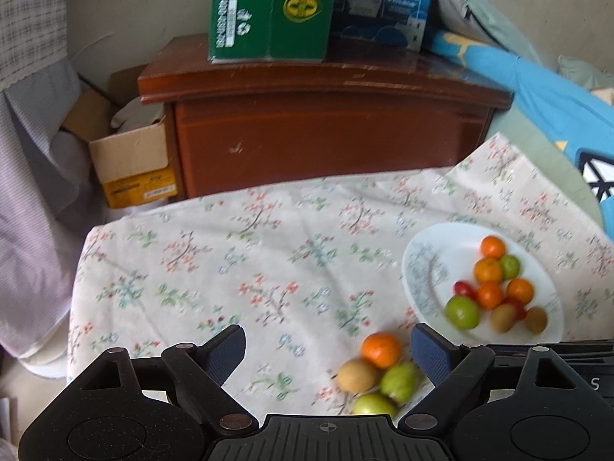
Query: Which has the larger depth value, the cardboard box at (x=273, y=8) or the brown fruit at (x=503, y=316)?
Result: My answer is the brown fruit.
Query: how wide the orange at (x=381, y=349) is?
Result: Best guess: 3.2 centimeters.
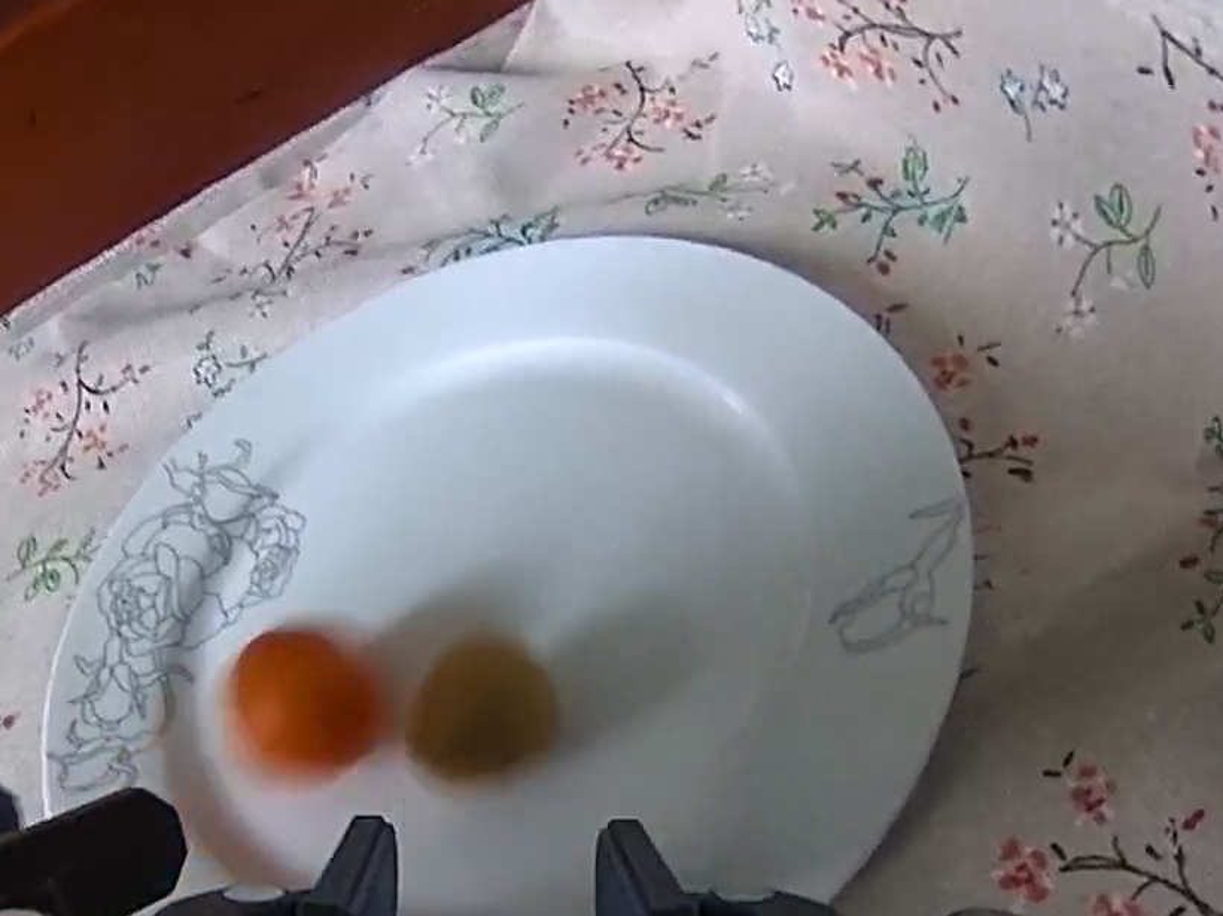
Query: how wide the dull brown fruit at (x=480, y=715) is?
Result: Best guess: 3.1 centimeters.
